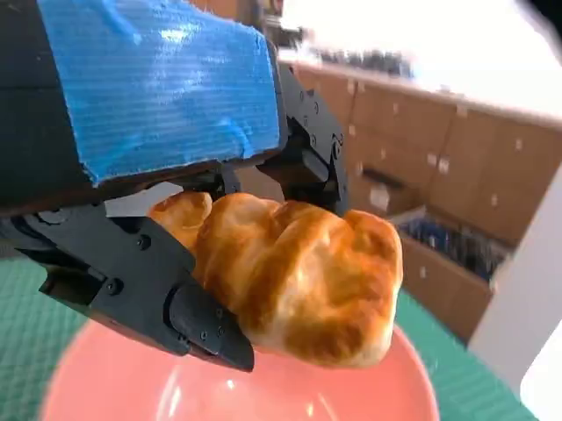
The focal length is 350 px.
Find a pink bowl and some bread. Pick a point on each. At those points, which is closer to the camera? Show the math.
Pink bowl: at (113, 387), depth: about 19.7 cm
Bread: at (299, 281), depth: about 11.1 cm
Depths: 11.1 < 19.7
Answer: bread
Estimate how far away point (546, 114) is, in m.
1.382
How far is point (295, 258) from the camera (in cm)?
11.3
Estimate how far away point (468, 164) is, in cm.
162.8
